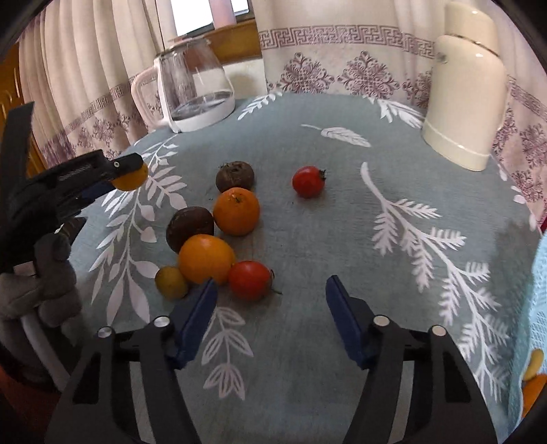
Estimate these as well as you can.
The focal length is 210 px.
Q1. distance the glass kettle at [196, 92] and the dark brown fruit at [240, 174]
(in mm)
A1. 272

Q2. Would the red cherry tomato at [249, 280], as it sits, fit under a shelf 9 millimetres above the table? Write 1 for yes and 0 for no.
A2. 0

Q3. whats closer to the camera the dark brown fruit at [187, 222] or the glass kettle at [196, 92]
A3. dark brown fruit

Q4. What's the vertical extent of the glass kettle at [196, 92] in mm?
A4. 156

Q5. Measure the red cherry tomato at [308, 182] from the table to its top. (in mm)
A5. 21

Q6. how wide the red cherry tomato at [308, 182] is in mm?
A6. 29

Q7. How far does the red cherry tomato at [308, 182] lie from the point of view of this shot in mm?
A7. 178

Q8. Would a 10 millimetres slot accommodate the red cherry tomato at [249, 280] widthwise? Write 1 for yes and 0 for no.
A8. 0

